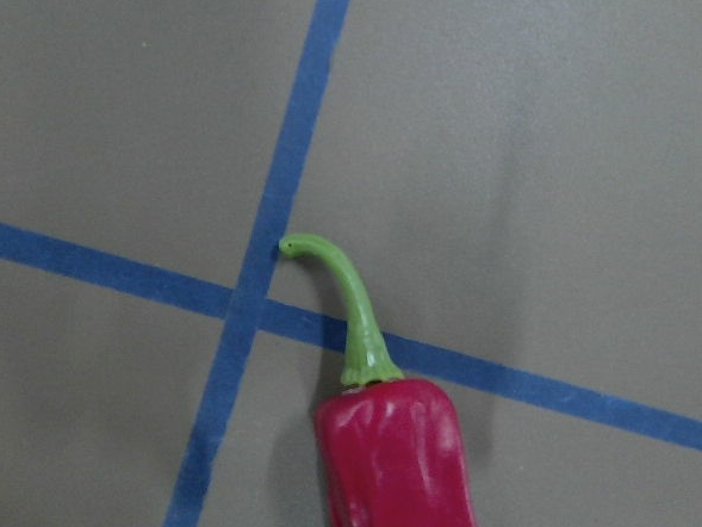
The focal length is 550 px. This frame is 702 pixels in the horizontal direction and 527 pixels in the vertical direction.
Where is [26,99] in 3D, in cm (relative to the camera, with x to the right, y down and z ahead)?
(-9.5, -4.8, 16.2)

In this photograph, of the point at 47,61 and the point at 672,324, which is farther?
the point at 672,324

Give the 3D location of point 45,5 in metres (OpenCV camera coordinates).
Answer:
(-0.090, -0.076, 0.163)

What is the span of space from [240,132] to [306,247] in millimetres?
41

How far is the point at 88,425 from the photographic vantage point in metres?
0.165

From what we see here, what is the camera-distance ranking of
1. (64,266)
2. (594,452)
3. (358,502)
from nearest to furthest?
(358,502) < (64,266) < (594,452)

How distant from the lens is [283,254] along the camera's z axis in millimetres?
172

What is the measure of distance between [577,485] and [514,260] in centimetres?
7.8

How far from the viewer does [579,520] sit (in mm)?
184

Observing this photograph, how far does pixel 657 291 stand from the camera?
187 millimetres

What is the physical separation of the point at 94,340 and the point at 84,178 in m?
0.048

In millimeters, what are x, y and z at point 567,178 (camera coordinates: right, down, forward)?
(72, -28, 183)

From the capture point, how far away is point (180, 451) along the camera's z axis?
0.552 ft

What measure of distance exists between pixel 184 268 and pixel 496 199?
10.1 cm

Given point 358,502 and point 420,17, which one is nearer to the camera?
point 358,502

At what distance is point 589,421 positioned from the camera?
0.185m

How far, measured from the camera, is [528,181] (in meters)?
0.181

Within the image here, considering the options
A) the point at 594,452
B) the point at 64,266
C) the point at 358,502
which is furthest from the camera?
the point at 594,452

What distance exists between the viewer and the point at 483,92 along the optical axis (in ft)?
0.588

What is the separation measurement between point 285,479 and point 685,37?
0.651 feet

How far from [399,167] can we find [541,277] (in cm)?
5.9

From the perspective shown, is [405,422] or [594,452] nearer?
[405,422]

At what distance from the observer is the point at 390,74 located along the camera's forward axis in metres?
0.176
